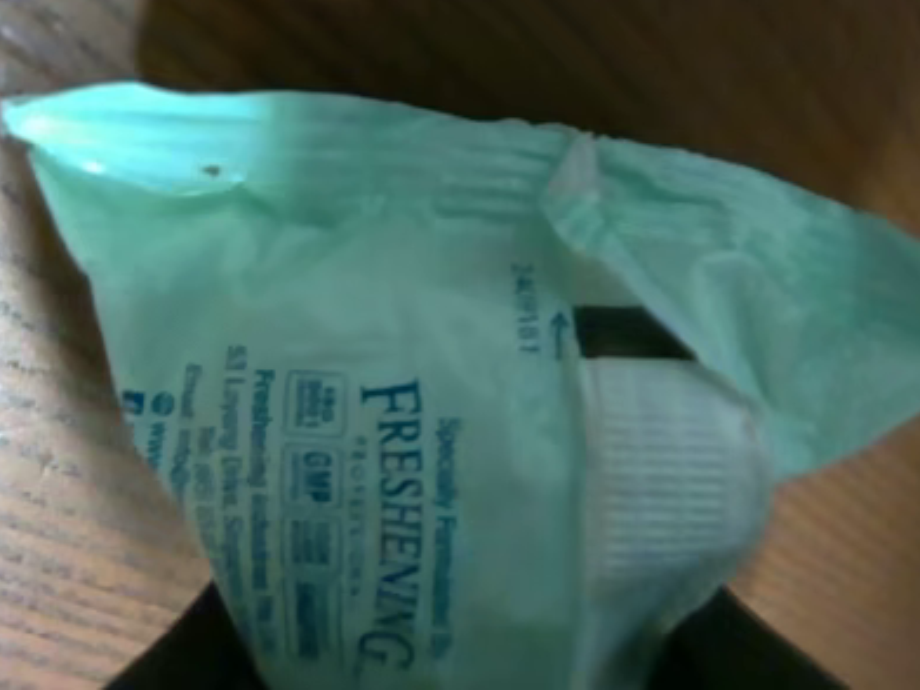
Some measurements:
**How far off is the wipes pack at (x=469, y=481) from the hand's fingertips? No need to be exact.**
approx. 4 cm

